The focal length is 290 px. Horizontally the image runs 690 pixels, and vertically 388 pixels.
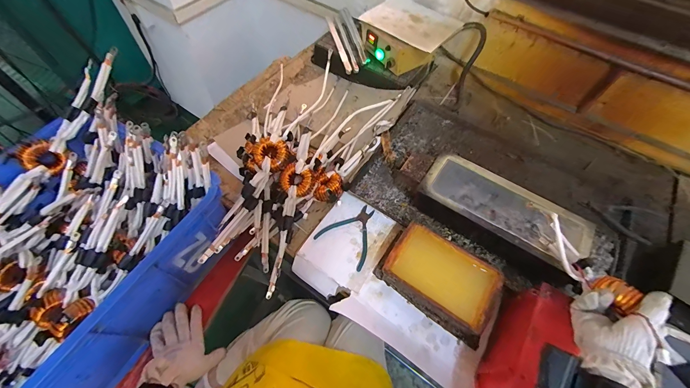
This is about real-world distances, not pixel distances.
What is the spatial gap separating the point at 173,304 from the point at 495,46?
1105 mm

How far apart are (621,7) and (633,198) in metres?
0.464

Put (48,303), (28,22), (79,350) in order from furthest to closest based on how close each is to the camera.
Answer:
(28,22) > (48,303) > (79,350)

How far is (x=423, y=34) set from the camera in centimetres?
83.6

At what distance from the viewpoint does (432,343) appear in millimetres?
549

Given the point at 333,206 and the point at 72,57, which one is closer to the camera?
the point at 333,206

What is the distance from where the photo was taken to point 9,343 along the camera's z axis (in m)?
0.549

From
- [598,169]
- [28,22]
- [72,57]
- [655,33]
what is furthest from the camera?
[72,57]

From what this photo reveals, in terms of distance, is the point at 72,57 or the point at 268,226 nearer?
the point at 268,226

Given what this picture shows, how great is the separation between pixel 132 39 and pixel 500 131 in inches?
62.71

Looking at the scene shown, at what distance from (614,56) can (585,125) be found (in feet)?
0.606

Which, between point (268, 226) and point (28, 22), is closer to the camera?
point (268, 226)

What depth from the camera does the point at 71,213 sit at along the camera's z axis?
0.601m

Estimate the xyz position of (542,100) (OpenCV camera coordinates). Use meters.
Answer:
(0.609, -0.289, 0.897)

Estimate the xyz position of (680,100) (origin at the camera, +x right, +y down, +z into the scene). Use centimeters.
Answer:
(84.9, -23.5, 73.4)

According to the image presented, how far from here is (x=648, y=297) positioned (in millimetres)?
400

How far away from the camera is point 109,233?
553 millimetres

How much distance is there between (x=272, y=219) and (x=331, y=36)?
2.295ft

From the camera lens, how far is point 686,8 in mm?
629

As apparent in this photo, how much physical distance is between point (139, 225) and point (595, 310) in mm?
833

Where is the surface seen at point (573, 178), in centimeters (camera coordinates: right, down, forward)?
(59.9, -4.0, 76.2)

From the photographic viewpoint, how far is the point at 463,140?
2.682 feet

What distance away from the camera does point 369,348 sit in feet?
2.081
